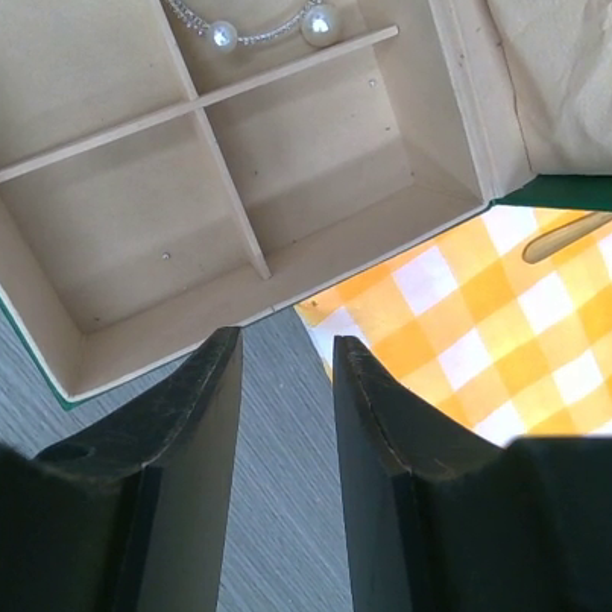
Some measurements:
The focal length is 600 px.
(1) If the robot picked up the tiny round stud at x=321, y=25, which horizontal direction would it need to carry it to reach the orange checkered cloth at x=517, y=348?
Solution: right
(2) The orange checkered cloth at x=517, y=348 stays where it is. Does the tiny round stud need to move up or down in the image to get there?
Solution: down
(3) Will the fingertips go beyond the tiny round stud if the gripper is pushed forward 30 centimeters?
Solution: yes
